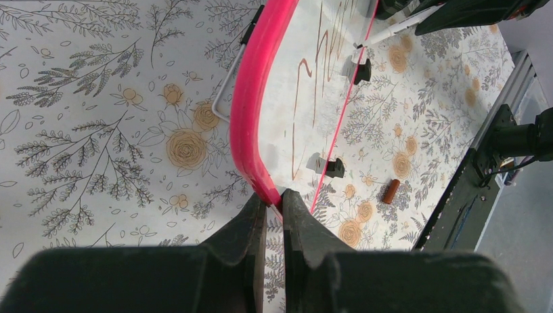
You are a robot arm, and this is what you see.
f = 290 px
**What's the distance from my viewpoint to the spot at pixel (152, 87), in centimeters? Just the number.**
28.0

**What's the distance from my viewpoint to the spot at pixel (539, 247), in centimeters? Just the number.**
66.7

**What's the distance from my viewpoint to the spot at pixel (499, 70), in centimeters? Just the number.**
64.4

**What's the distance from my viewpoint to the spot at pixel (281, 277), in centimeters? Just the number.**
33.0

